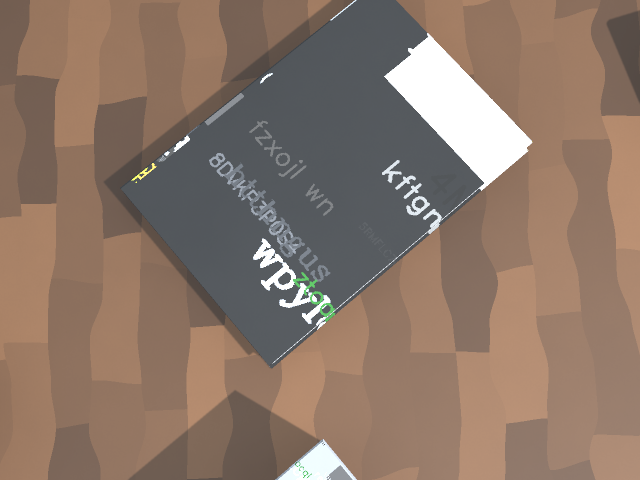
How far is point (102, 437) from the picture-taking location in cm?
49.5

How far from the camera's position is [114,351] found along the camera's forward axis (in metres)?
0.505

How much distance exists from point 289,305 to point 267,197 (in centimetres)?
5.6

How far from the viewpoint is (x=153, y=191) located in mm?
509

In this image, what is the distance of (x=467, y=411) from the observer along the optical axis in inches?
19.35

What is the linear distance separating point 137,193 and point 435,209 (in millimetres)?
150

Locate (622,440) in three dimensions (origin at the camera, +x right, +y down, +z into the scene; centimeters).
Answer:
(14.5, 9.6, 48.6)

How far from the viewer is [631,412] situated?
0.489 meters

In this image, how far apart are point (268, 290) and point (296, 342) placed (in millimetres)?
29

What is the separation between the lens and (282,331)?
1.607 ft

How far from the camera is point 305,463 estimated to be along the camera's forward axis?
437 mm

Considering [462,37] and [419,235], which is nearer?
[419,235]

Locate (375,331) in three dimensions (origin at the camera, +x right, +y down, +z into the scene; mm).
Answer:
(28, 45, 502)

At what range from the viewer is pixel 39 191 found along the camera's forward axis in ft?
1.726

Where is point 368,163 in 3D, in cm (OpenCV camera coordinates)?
(2.4, -3.8, 50.9)

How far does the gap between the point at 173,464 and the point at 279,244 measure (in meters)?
0.119

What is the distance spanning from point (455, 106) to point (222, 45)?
13.0cm

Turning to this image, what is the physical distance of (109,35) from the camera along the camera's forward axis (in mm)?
546

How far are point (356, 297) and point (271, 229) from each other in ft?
0.179
